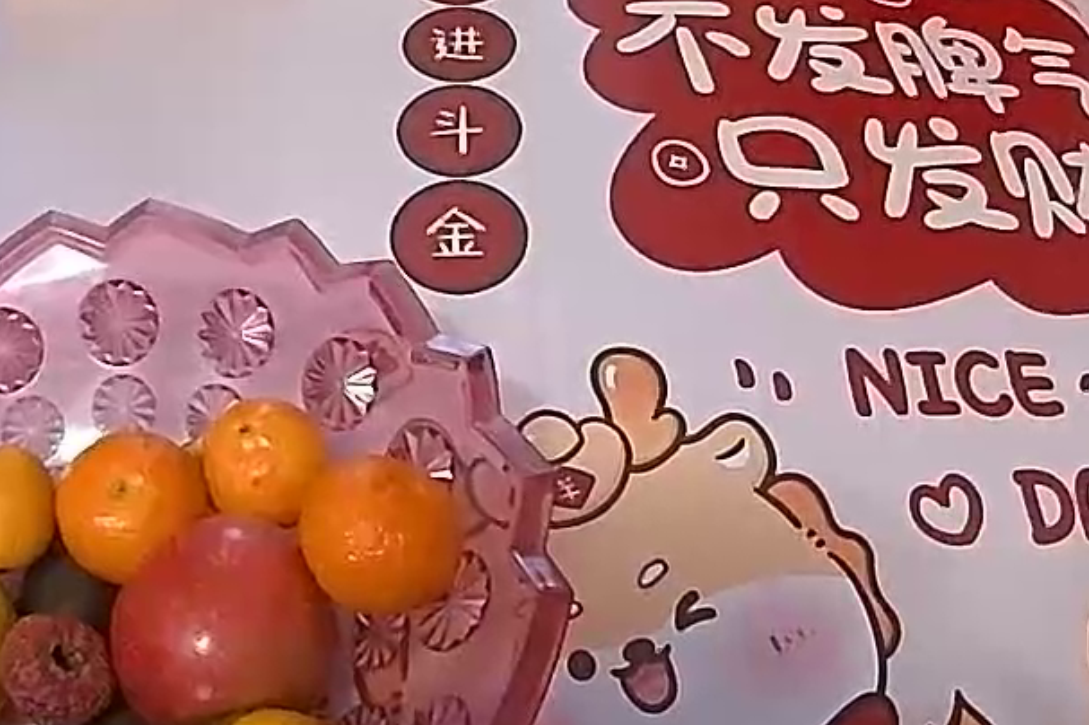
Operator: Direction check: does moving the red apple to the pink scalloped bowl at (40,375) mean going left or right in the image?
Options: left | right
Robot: left
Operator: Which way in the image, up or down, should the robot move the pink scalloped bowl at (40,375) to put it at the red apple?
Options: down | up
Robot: down
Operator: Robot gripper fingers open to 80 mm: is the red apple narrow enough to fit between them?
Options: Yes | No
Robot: Yes
